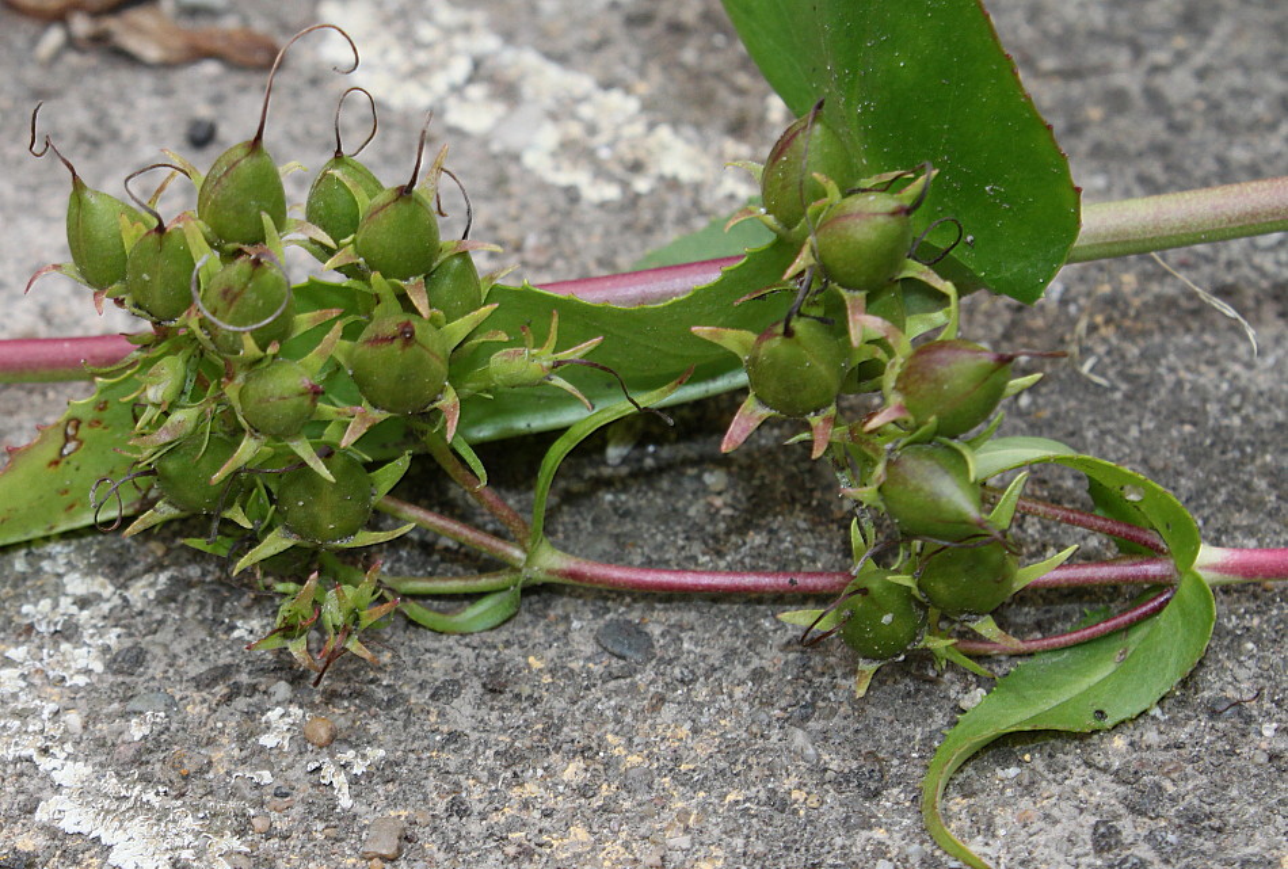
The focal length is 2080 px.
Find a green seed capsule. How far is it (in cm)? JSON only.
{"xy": [251, 174], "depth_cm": 21.0}
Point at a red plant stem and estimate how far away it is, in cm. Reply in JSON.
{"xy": [808, 579], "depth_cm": 22.9}
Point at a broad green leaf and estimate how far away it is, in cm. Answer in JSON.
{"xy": [624, 345], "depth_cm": 23.6}
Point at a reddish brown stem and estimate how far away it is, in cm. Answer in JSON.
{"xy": [1071, 635], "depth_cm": 22.6}
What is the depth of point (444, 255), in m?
0.21
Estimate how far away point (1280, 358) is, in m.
0.27
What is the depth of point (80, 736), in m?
0.23
